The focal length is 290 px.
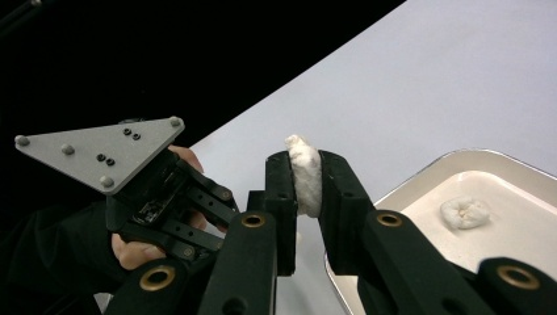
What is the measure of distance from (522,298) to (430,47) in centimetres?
39.0

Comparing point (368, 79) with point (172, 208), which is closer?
point (172, 208)

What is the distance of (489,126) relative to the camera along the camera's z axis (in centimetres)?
24.0

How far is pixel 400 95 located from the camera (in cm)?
32.9

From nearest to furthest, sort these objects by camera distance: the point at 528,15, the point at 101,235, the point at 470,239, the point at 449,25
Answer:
the point at 470,239, the point at 101,235, the point at 528,15, the point at 449,25

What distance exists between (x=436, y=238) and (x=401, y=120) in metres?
0.142

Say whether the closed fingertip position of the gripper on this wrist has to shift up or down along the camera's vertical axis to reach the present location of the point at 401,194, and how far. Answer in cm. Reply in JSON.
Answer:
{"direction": "down", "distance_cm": 2.3}

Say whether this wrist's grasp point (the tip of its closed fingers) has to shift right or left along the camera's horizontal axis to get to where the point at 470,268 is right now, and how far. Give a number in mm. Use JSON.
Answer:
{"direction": "right", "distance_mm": 110}

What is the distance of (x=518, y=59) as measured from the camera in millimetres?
277

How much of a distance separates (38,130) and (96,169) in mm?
1070

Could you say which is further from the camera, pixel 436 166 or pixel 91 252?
pixel 91 252

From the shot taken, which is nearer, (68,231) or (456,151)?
(456,151)

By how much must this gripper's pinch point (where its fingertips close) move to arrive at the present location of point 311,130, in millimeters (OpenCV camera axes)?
(35, -41, 255)

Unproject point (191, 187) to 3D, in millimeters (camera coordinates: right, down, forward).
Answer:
(-77, 26, 251)

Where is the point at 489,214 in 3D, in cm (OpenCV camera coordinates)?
(13.7, 3.7, 18.3)

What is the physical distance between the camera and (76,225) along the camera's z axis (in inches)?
11.93

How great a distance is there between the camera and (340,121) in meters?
0.350

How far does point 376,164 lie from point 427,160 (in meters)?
0.045

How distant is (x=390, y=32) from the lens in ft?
1.477

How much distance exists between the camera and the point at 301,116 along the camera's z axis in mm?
404

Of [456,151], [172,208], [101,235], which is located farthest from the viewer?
[101,235]

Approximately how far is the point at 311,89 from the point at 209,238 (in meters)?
0.299

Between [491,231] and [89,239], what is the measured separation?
1.151ft

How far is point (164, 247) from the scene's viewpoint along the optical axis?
21.7cm

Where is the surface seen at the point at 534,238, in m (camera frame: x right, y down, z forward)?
(0.153, 0.049, 0.169)

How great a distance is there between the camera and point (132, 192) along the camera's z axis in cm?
21.2

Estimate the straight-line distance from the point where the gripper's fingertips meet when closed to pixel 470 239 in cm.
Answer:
14.6
